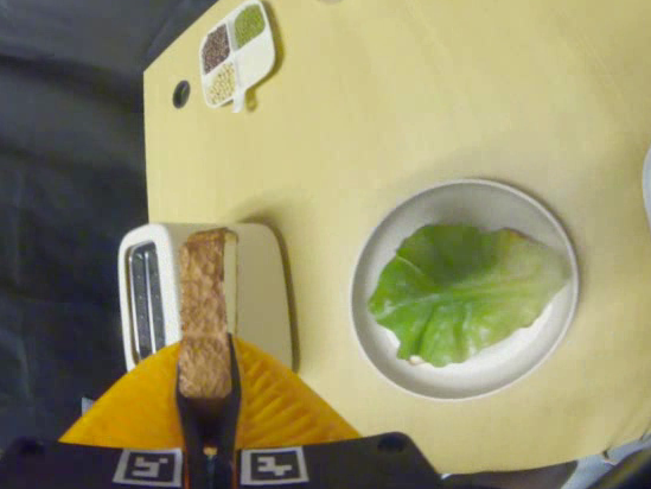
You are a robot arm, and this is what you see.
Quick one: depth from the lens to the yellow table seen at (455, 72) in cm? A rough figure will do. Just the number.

33

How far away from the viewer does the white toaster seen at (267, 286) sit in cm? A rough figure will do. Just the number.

42

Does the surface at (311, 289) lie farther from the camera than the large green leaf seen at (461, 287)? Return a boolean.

true

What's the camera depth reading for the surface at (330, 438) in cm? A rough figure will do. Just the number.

9

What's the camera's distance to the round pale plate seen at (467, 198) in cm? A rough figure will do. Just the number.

32

